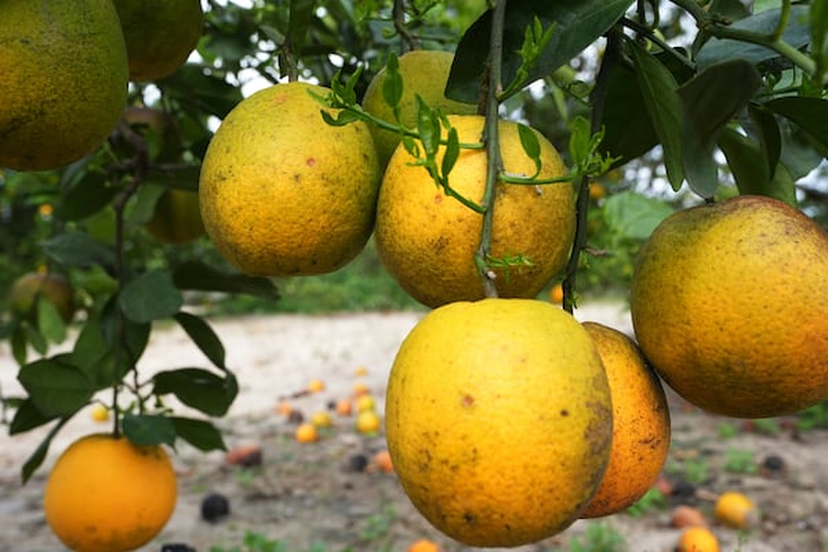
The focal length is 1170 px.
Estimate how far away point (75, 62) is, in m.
0.433
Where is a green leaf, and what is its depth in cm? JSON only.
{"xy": [661, 109], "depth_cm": 42.8}
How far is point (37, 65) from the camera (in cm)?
42.5
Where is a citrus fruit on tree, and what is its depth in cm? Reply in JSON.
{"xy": [498, 421], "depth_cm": 36.7}
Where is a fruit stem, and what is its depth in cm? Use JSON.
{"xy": [584, 182], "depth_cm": 45.0}
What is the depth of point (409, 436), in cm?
38.0
